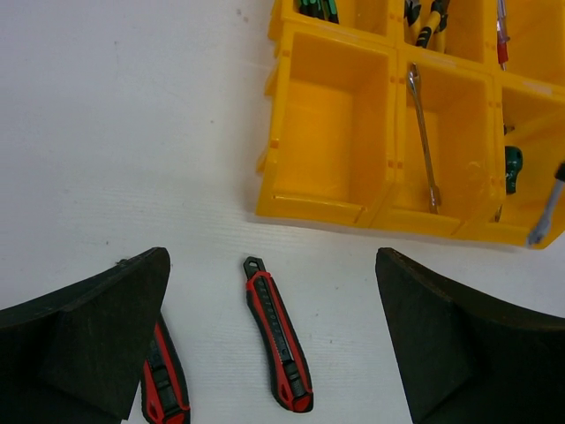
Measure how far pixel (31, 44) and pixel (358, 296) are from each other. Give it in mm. 413 millimeters
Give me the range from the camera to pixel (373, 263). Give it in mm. 388 millimeters
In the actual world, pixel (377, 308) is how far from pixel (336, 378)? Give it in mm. 86 millimeters
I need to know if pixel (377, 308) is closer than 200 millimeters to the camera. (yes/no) No
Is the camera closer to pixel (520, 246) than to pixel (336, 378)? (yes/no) No
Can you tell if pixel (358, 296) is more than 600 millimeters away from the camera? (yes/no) No
